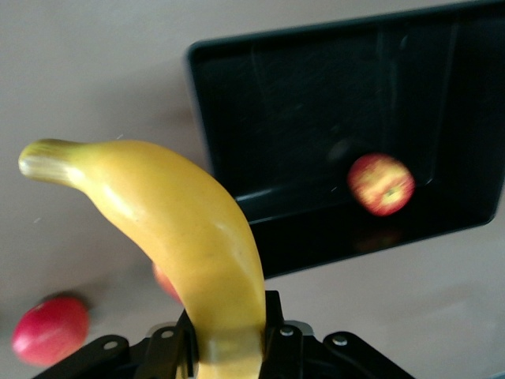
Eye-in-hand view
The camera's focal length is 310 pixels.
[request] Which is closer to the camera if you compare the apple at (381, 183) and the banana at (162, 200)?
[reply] the banana
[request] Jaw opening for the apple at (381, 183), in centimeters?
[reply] 7.8 cm
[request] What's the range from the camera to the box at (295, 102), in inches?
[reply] 14.0 in
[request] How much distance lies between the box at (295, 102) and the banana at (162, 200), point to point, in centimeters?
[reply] 28.7 cm
